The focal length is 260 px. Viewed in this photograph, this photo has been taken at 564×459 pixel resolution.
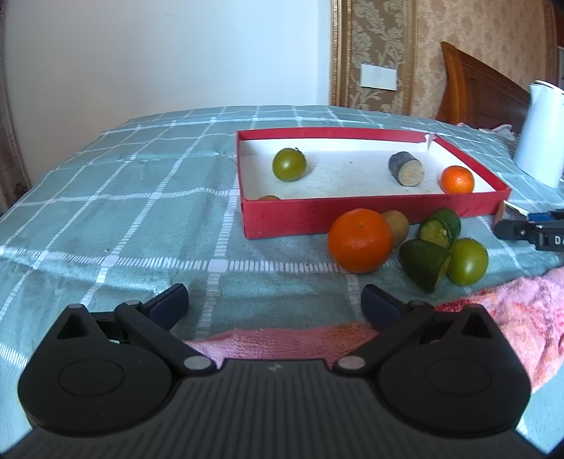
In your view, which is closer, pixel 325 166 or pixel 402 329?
pixel 402 329

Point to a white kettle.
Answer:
(539, 134)

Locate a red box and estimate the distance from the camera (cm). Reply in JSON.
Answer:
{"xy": [294, 218], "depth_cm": 19.0}

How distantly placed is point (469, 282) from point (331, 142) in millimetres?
263

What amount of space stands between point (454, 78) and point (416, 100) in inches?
9.37

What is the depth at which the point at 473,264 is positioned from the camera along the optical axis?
0.140m

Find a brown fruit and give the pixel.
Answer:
[397,226]

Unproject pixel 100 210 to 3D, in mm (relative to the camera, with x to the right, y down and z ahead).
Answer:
(-187, -14, 235)

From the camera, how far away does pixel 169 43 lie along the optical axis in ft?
2.162

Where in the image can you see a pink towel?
(511,311)

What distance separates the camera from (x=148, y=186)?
0.907 feet

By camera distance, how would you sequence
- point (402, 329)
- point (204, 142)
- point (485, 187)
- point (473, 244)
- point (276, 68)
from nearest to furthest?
point (402, 329), point (473, 244), point (485, 187), point (204, 142), point (276, 68)

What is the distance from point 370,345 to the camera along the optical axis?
68mm

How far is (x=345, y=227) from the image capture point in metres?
0.160

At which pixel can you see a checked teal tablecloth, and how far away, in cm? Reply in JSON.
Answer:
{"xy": [123, 212], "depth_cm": 23.2}

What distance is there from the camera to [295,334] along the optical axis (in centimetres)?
12.4

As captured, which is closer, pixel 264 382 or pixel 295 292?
pixel 264 382

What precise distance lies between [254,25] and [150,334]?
3.097 feet

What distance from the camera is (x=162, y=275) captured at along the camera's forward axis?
0.166 metres

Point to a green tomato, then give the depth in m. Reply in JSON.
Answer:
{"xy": [468, 261], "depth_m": 0.142}

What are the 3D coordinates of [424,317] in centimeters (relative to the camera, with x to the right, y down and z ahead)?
(5.3, 3.3, 8.0)

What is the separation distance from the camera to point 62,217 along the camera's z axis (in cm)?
22.5

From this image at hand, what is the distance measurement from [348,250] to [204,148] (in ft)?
0.963
